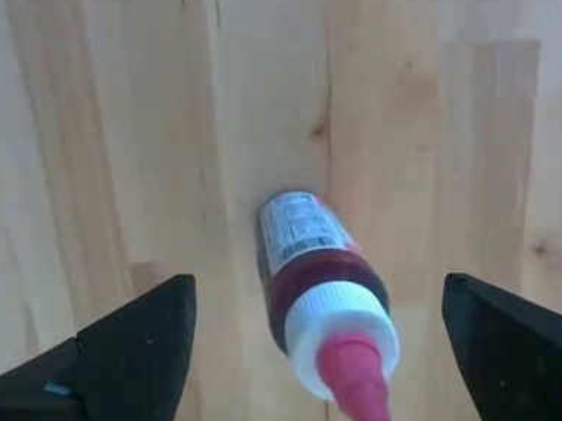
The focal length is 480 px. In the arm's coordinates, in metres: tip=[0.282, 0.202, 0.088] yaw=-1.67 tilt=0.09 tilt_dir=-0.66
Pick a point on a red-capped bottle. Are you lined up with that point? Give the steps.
Red-capped bottle: at (324, 309)
Where the gripper would land: (324, 274)
Offset right in the picture ≈ -0.001 m
Offset up in the picture ≈ -0.005 m
Picture right, in the arm's axes = (cos(yaw), sin(yaw)) = (cos(-1.67), sin(-1.67)) = (-0.099, -0.995)
Picture up, in the arm's axes = (-sin(yaw), cos(yaw)) = (0.995, -0.099)
Move = offset right × picture right + offset up × picture up = -0.001 × (-0.099, -0.995) + (-0.005) × (0.995, -0.099) = (-0.005, 0.001) m
Goal = tip + move = (0.282, 0.202) + (-0.005, 0.001) = (0.277, 0.203) m
Distance to move = √((-0.005)² + 0.001²) = 0.005 m
Lined up (within 0.02 m)? 0.005 < 0.02, so yes
